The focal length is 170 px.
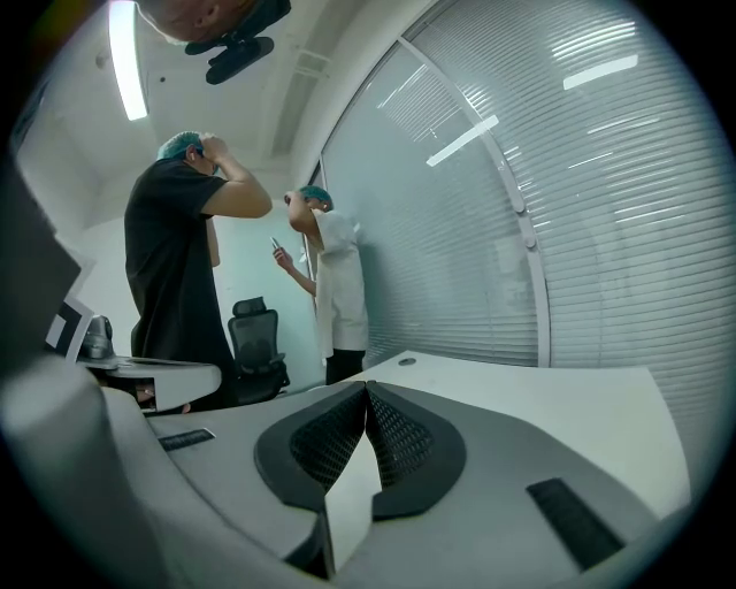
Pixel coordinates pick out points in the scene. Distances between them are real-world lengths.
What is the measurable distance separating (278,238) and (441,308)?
1949mm

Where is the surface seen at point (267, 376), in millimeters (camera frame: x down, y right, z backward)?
(684, -818, -1198)

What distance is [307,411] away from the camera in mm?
68

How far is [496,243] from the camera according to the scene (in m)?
0.43

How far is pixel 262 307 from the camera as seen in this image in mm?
1429

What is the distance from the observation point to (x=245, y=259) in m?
1.62

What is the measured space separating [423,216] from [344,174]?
2.470 feet

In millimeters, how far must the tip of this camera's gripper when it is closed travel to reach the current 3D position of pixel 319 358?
2051

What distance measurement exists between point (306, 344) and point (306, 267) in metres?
0.91

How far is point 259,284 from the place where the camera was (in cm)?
167.1

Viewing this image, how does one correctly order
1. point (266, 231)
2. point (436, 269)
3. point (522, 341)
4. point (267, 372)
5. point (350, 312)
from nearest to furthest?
point (522, 341) → point (436, 269) → point (350, 312) → point (267, 372) → point (266, 231)

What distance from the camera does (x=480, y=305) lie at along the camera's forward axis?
0.50m

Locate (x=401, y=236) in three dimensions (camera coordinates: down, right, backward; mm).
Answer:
(-243, 144, -734)

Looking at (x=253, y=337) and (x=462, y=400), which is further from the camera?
(x=253, y=337)

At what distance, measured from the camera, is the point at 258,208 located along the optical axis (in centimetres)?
38.1

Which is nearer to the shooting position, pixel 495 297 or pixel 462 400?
pixel 462 400

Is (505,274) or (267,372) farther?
(267,372)

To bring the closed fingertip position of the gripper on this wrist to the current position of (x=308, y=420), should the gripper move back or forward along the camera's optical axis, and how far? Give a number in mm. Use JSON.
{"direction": "back", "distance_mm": 47}

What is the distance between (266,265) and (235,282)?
380 mm

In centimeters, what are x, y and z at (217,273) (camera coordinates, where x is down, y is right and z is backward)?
(-19.0, -154.1, -143.6)

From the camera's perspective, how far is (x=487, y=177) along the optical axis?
0.41m

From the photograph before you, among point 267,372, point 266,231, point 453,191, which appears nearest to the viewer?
point 453,191

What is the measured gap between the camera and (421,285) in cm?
69.3

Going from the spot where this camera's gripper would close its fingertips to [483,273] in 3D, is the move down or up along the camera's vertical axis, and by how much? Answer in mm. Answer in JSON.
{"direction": "up", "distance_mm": 111}

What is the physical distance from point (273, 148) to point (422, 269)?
2802 millimetres

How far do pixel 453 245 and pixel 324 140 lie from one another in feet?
4.71

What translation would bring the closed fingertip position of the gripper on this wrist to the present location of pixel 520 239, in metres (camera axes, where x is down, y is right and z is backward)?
(-0.194, 0.418, -0.267)
